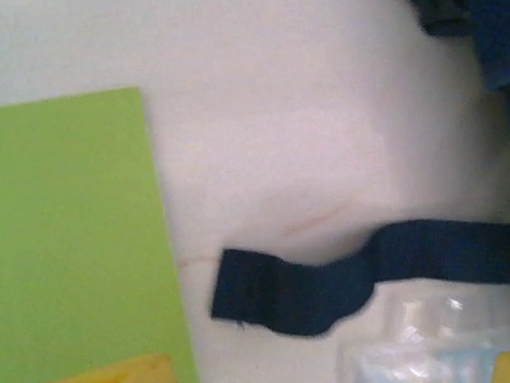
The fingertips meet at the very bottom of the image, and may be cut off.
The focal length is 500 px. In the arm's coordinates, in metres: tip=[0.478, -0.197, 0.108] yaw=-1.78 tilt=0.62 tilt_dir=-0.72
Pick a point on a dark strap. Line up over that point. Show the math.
Dark strap: at (276, 294)
Spot straight below the gripper: (256, 315)
Error right in the image ≈ 0.006 m
Error up in the image ≈ 0.007 m
Image right, in the arm's axes = (cos(yaw), sin(yaw)) = (cos(-1.78), sin(-1.78)) = (-0.208, -0.978)
Image up, in the arm's axes = (-sin(yaw), cos(yaw)) = (0.978, -0.208)
Move = error right × image right + error up × image up = 0.006 × (-0.208, -0.978) + 0.007 × (0.978, -0.208) = (0.006, -0.007) m
Goal = tip + move = (0.478, -0.197) + (0.006, -0.007) = (0.484, -0.204) m
Length of the move = √(0.006² + (-0.007)²) = 0.009 m
Lined up before moving (within 0.02 m)? 0.009 < 0.02, so yes
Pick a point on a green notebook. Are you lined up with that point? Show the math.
Green notebook: at (49, 278)
Spot straight below the gripper: (256, 315)
Error right in the image ≈ -0.064 m
Error up in the image ≈ 0.013 m
Image right, in the arm's axes = (cos(yaw), sin(yaw)) = (cos(-1.78), sin(-1.78)) = (-0.208, -0.978)
Image up, in the arm's axes = (-sin(yaw), cos(yaw)) = (0.978, -0.208)
Move = error right × image right + error up × image up = -0.064 × (-0.208, -0.978) + 0.013 × (0.978, -0.208) = (0.026, 0.060) m
Goal = tip + move = (0.478, -0.197) + (0.026, 0.060) = (0.504, -0.137) m
Length of the move = √(0.026² + 0.060²) = 0.065 m
Lined up (within 0.02 m)? 0.065 ≥ 0.02, so no
